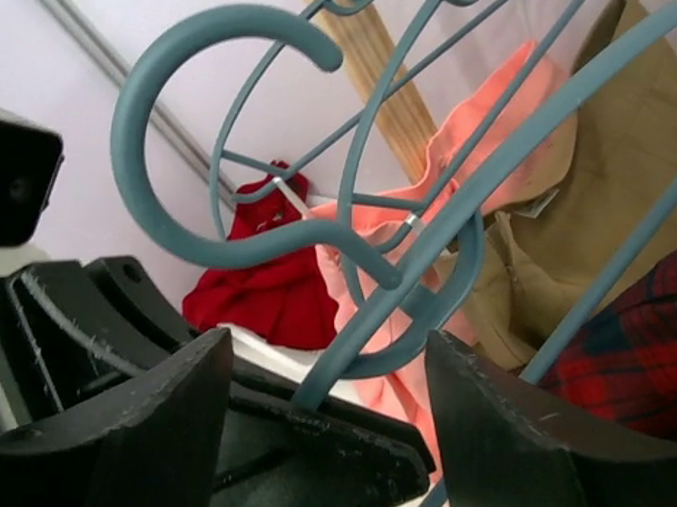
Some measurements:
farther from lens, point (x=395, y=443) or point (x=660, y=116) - Point (x=660, y=116)
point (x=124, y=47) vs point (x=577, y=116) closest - Point (x=577, y=116)
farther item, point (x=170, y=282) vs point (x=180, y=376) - Point (x=170, y=282)
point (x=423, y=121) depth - 0.53 m
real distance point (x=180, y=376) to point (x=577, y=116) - 0.42 m
